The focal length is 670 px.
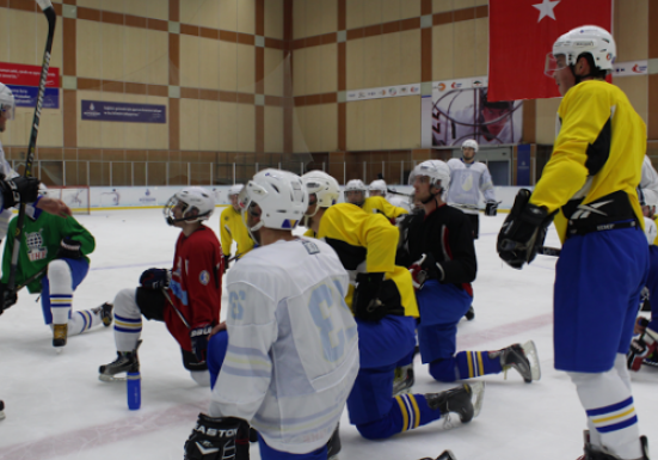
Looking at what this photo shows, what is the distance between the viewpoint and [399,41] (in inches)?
990

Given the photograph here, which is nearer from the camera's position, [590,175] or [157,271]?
[590,175]

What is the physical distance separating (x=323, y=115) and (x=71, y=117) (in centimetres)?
984

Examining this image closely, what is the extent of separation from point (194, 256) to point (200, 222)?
29 cm

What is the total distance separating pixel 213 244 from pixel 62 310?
1564 millimetres

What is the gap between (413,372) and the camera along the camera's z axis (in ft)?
12.8

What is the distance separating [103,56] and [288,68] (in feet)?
21.7

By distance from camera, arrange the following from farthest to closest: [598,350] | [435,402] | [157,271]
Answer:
1. [157,271]
2. [435,402]
3. [598,350]

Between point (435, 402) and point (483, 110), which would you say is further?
point (483, 110)

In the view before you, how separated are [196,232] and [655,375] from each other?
2790 mm

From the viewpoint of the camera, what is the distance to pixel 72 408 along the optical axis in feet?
11.3

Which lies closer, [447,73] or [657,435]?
[657,435]

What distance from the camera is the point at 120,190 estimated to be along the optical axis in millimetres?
20031

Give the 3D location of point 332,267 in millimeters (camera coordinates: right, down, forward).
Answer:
(11, 119, 2164)

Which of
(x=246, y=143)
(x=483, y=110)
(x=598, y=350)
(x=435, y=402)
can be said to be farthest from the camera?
(x=246, y=143)

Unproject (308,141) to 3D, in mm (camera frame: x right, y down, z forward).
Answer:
(-858, -3733, 28451)

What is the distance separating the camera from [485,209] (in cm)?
809

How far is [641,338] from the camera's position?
3900 millimetres

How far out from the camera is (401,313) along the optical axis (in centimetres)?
294

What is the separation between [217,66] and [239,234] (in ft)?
68.8

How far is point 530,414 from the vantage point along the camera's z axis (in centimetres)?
333

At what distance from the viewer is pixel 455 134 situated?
77.5 feet

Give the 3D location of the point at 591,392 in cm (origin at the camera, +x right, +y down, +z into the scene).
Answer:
(91, 56, 232)
